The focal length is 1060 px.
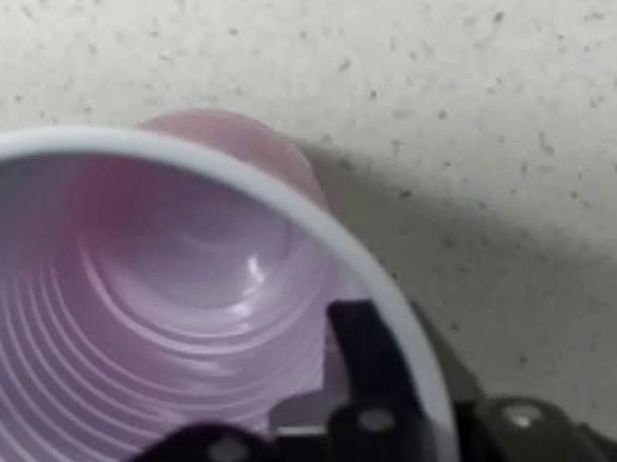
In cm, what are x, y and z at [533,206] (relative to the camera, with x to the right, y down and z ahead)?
(6.0, -0.7, 29.7)

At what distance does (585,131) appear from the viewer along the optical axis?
11.44 inches

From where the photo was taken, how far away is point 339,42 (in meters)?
0.28

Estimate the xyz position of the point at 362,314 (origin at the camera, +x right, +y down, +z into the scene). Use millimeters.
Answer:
(7, 12, 156)

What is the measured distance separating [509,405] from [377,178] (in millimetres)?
163

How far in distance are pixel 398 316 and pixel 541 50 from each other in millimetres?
159

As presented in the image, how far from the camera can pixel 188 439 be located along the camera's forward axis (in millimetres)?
121

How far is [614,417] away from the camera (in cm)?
31.9

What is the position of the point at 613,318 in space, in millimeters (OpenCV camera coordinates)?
(84, 25, 308)

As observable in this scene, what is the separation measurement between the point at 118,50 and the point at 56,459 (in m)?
0.12

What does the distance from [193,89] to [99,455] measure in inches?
4.46

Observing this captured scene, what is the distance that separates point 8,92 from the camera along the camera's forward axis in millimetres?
282

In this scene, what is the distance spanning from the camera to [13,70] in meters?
0.28

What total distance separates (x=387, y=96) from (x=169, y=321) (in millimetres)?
88

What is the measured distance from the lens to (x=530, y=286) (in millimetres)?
305

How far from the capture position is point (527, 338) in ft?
1.02

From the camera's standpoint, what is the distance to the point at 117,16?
276 mm
